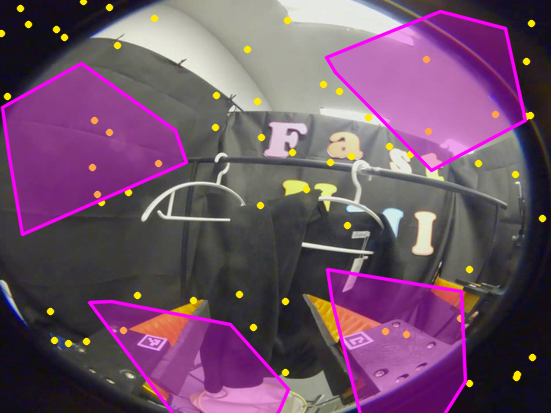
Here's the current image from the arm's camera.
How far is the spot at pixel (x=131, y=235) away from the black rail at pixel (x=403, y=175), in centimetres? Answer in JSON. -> {"value_cm": 104.8}
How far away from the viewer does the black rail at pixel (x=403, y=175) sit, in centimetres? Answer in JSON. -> {"value_cm": 31.4}
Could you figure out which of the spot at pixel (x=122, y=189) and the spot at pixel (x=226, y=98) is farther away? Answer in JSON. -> {"value": "spot at pixel (x=226, y=98)"}
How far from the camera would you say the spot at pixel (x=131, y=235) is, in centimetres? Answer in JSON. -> {"value_cm": 67.1}
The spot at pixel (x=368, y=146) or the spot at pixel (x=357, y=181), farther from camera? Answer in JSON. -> {"value": "spot at pixel (x=368, y=146)"}
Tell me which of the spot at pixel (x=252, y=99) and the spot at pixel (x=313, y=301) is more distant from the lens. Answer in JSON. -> {"value": "spot at pixel (x=252, y=99)"}
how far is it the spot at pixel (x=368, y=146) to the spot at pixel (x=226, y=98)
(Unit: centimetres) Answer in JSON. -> {"value_cm": 121.8}
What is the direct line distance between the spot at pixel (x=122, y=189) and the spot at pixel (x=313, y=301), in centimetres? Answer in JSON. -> {"value_cm": 88.7}
